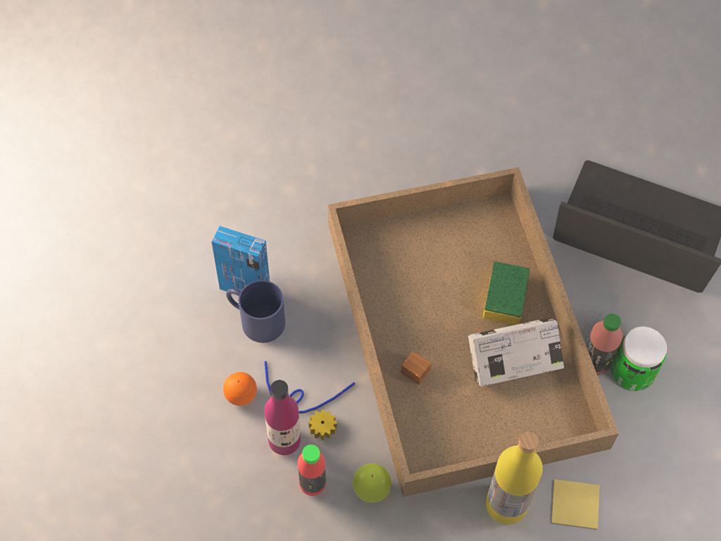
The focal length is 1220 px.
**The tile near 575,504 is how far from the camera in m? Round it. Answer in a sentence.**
The image puts the tile near 575,504 at a depth of 2.2 m.

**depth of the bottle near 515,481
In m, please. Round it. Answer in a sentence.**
The camera is separated from the bottle near 515,481 by 2.0 m.

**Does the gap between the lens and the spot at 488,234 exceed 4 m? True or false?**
false

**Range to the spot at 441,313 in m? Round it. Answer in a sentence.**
The range from the camera to the spot at 441,313 is 2.4 m.

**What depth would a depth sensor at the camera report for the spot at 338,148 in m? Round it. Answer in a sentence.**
The estimated depth of the spot at 338,148 from the camera is 2.6 m.

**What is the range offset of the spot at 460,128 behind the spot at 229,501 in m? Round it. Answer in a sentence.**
The extra depth of the spot at 460,128 over the spot at 229,501 is 0.4 m.

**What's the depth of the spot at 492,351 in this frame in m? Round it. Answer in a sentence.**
The spot at 492,351 lies at roughly 2.3 m from the camera.

